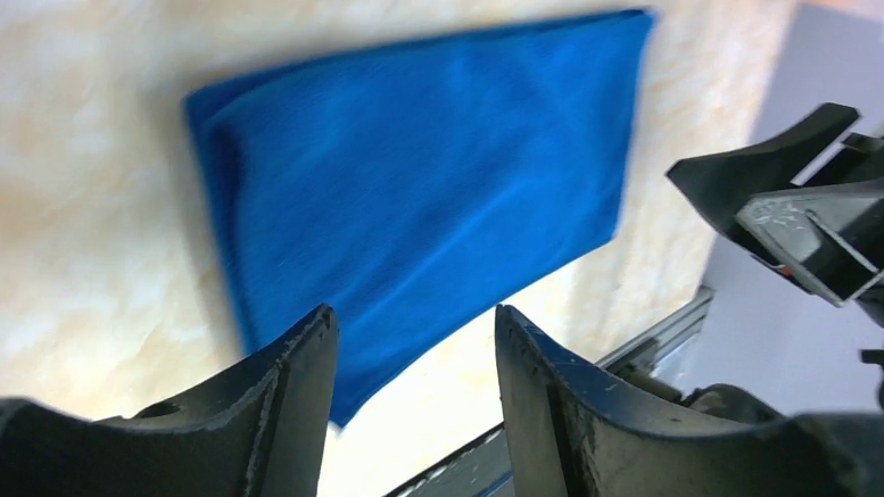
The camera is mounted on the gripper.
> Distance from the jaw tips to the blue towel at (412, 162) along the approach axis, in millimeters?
94mm
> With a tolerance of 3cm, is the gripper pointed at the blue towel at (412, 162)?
yes
